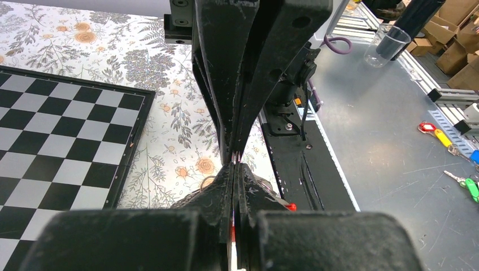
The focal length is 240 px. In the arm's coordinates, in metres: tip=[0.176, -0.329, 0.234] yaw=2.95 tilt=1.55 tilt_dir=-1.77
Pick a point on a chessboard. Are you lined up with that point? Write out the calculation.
Chessboard: at (74, 119)
Where the gripper would land if lowered straight down: (208, 255)
Offset right in the picture: about -0.224 m
Offset up in the picture: about 0.178 m
Picture right, in the arm's axes = (cos(yaw), sin(yaw)) = (cos(2.95), sin(2.95)) = (-0.982, 0.190)
Picture up, in the arm's axes = (-sin(yaw), cos(yaw)) = (-0.190, -0.982)
Move = offset right * picture right + offset up * picture up = -0.224 * (-0.982, 0.190) + 0.178 * (-0.190, -0.982) = (0.186, -0.217) m
Target = tip + move = (0.176, -0.329) + (0.186, -0.217) = (0.362, -0.546) m
Distance to move = sqrt(0.186^2 + (-0.217)^2) = 0.286 m
Lined up (within 0.02 m)? 0.286 >= 0.02, so no
